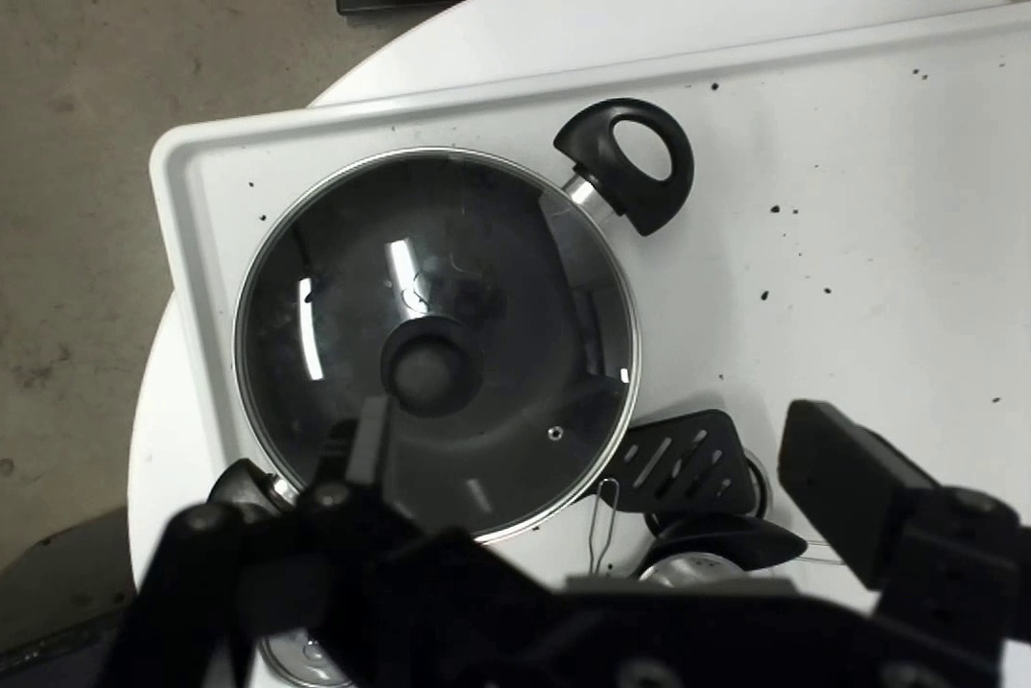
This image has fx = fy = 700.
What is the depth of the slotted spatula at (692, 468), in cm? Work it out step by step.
Physical span ≈ 10.9 cm
Edges: (600, 488), (749, 457)
Span in pixels = √((749 − 600)² + (488 − 457)²) = 152 px
Depth = focal length × physical span / span in pixels = 700 × 10.9 / 152 = 50.2 cm
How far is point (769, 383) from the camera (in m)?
0.525
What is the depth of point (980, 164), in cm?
48.8
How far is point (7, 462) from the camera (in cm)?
138.3
